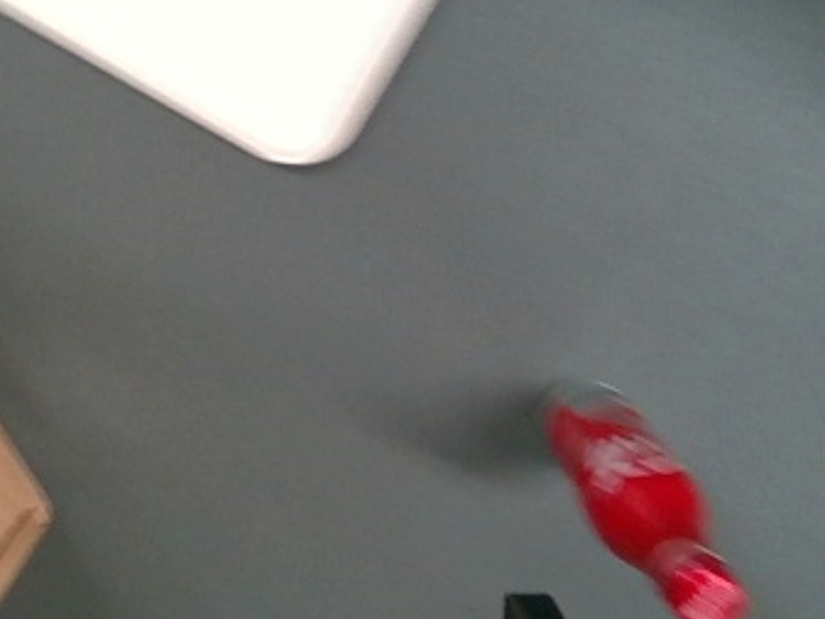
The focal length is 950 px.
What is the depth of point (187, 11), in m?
0.512
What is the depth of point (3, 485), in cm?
55.2
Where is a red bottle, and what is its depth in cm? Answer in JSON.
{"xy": [645, 507], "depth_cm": 42.2}
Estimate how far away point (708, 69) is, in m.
0.504
